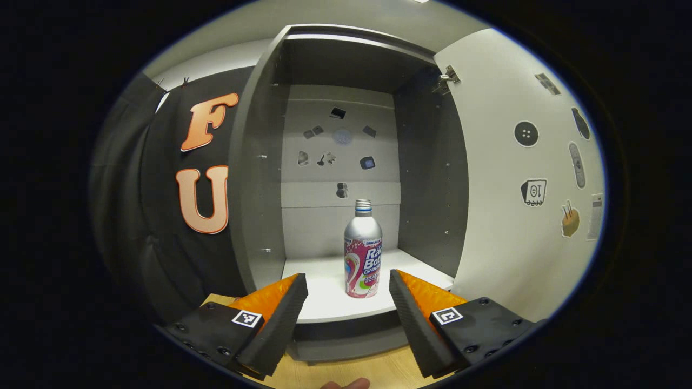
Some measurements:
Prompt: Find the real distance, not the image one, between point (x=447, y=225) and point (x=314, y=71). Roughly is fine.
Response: About 56 cm.

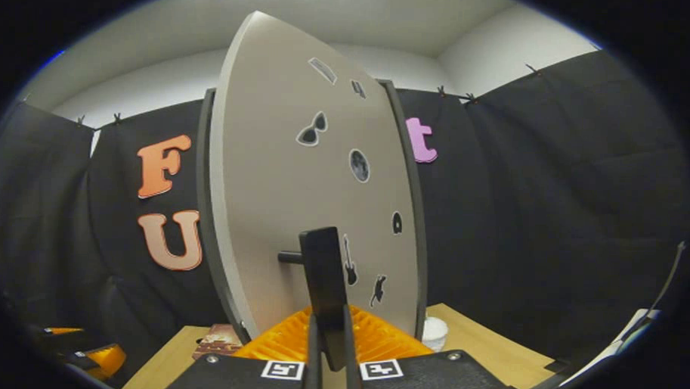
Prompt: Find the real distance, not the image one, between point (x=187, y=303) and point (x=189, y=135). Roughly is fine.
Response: About 88 cm.

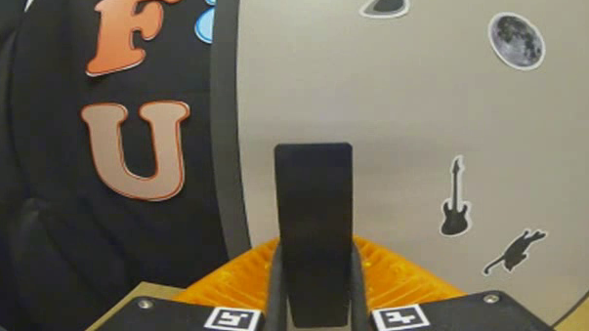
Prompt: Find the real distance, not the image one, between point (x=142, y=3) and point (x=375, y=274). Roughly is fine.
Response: About 89 cm.

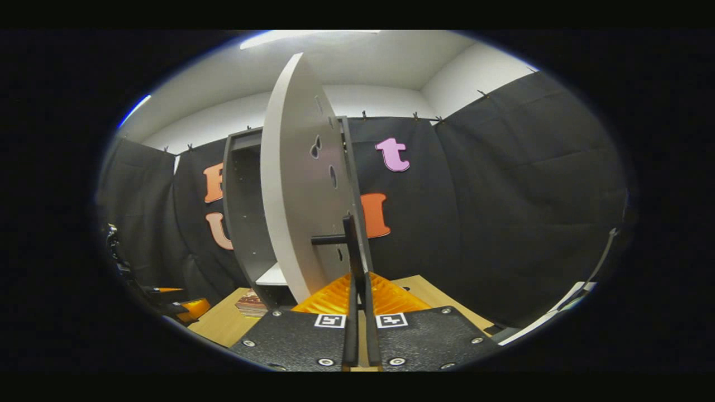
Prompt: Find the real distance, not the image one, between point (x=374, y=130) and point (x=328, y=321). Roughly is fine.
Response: About 124 cm.

